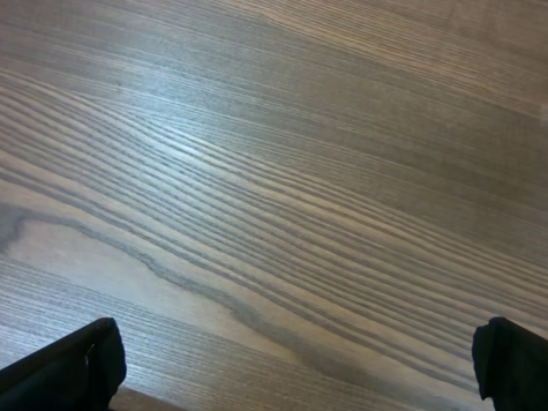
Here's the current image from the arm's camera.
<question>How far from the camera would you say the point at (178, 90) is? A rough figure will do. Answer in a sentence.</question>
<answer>In camera coordinates, the point at (178, 90) has a depth of 0.34 meters.</answer>
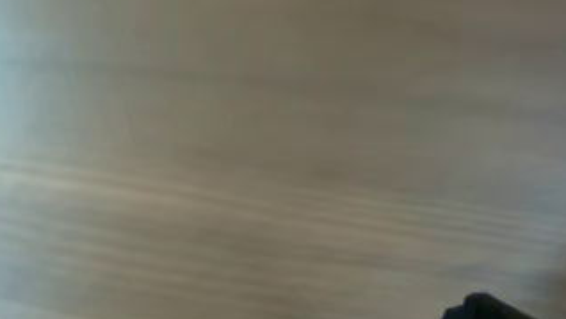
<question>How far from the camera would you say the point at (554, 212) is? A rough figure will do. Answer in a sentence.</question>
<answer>In camera coordinates, the point at (554, 212) has a depth of 0.35 meters.</answer>
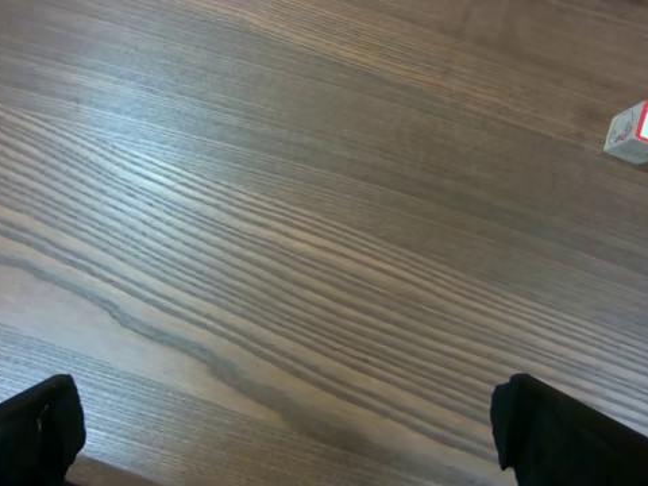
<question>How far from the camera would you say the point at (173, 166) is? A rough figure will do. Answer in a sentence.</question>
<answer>In camera coordinates, the point at (173, 166) has a depth of 0.32 meters.</answer>
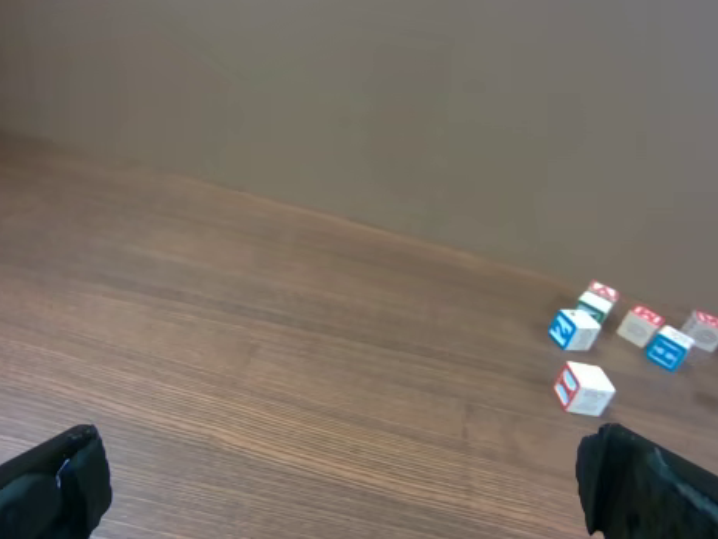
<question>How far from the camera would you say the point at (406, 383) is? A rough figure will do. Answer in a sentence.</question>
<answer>In camera coordinates, the point at (406, 383) has a depth of 0.39 meters.</answer>
